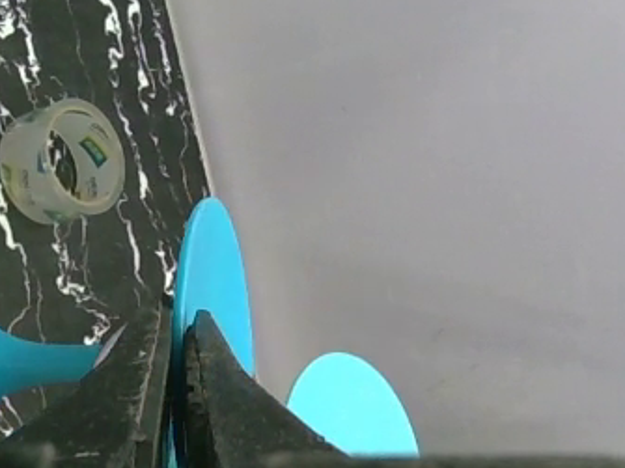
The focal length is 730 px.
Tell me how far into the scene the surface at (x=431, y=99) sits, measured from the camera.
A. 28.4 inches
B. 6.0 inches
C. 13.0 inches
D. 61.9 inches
A.
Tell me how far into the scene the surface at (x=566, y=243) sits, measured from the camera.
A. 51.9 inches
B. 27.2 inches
B.
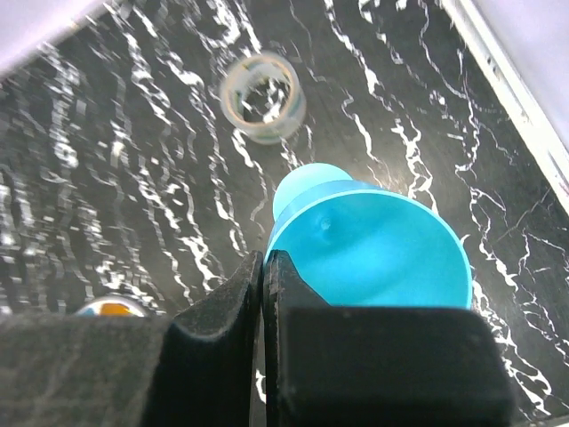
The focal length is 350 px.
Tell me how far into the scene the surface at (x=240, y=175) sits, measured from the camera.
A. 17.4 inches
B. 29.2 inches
A.
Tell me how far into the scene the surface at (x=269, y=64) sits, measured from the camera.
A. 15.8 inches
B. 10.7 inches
A.
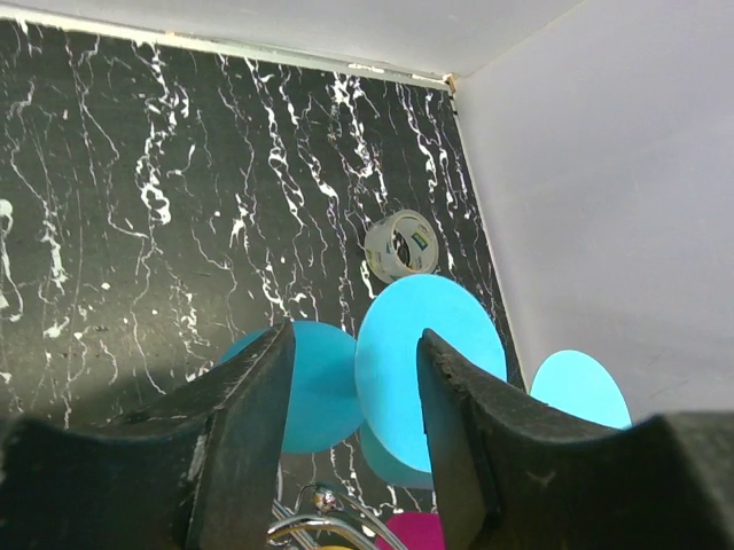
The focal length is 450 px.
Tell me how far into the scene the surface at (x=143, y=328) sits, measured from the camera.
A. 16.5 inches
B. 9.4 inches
A.
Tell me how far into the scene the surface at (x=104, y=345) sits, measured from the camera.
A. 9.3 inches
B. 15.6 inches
B.
